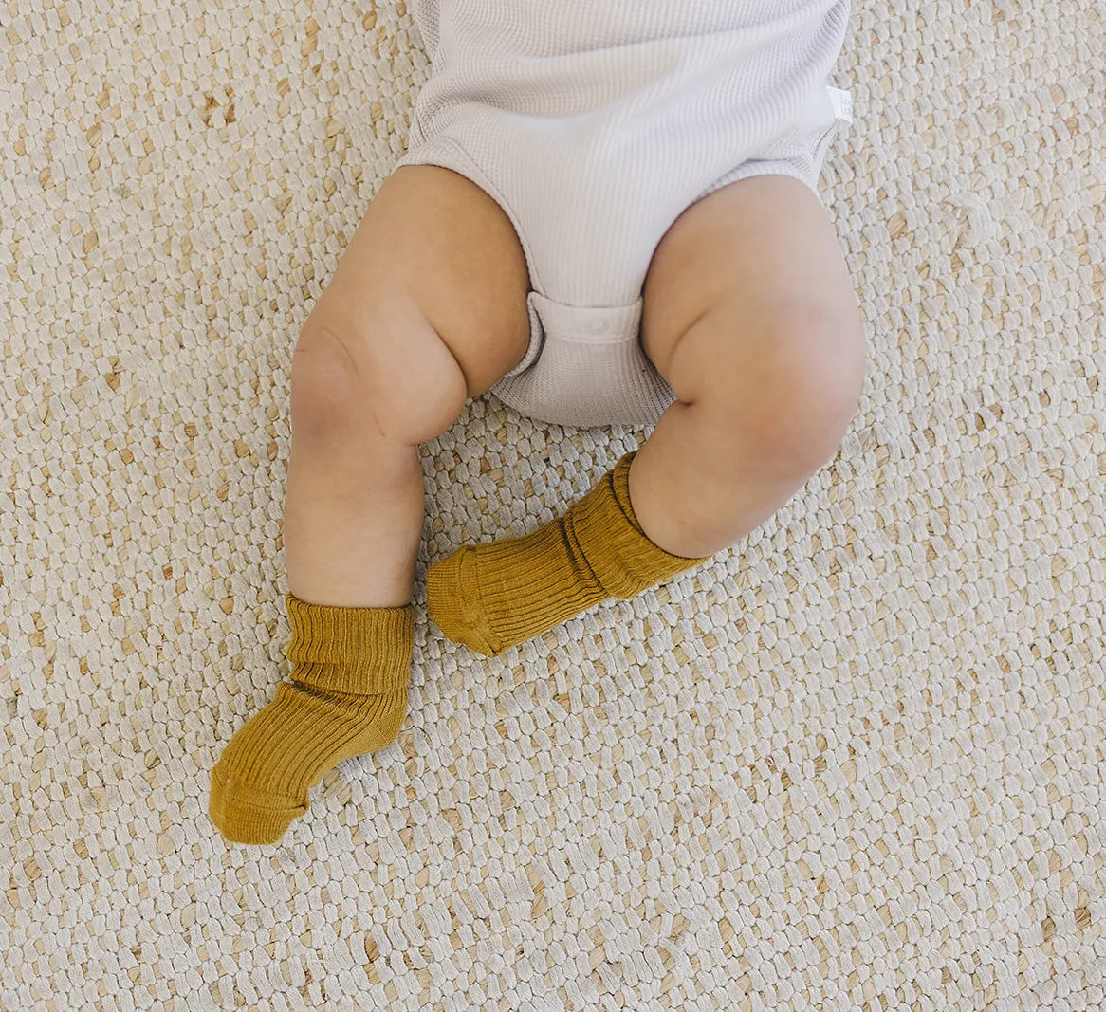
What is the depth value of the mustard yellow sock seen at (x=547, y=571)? 684 millimeters.
